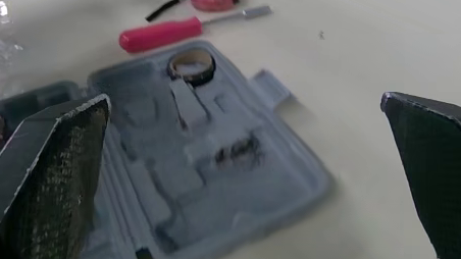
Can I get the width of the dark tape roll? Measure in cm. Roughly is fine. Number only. 4
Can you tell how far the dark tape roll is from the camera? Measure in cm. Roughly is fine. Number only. 38
